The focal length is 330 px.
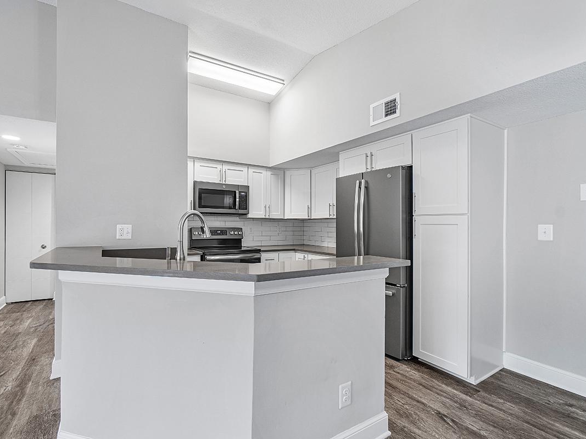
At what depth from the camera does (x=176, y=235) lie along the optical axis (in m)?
2.78

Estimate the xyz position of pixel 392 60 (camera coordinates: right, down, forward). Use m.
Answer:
(0.83, -1.34, 2.79)

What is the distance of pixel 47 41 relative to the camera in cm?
273

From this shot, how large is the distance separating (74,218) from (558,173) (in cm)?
372

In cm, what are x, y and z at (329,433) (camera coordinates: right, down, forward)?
(18, 106, 163)

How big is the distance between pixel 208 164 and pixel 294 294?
3.10 m

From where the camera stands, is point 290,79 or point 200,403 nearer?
point 200,403

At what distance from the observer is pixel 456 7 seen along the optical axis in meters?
2.31

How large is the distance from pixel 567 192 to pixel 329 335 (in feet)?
7.35

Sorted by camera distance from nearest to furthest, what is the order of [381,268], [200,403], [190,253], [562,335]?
[200,403]
[381,268]
[562,335]
[190,253]

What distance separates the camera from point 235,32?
303 cm

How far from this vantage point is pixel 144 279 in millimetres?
1478

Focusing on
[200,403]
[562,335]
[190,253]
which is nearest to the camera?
[200,403]

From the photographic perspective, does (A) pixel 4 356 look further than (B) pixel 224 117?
No

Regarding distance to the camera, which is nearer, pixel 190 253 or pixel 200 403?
pixel 200 403

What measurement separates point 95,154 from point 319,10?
2181 mm

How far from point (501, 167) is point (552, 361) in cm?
160

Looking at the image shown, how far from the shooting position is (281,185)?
4852 millimetres

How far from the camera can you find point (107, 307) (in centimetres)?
154

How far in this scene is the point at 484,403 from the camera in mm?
2270

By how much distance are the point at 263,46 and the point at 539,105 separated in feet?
7.98

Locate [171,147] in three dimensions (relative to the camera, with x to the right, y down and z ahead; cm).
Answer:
(-106, -62, 280)

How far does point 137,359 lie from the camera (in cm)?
151
